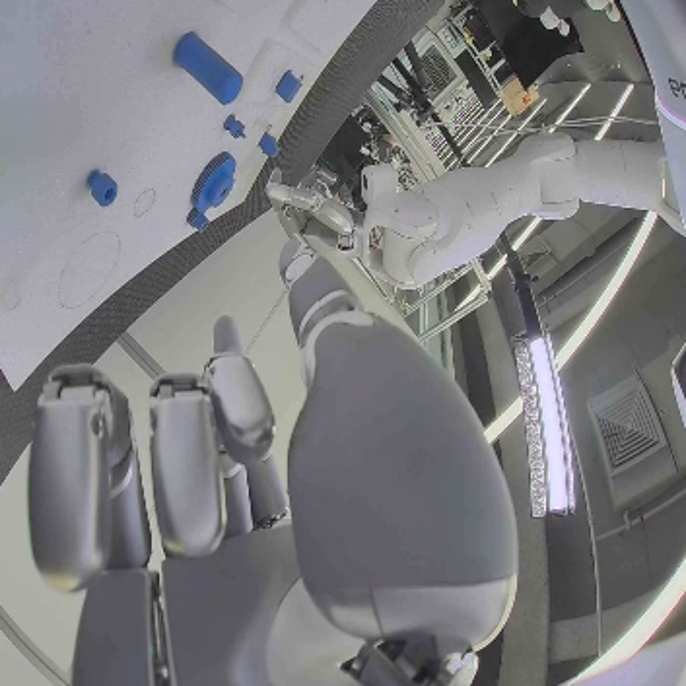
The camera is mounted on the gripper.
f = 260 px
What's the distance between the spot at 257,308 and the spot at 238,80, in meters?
1.263
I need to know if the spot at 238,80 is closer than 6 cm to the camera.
no
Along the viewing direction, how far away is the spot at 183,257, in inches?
13.4
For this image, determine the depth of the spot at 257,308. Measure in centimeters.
130.2
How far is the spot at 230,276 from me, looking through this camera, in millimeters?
1215
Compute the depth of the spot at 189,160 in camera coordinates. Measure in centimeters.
18.8
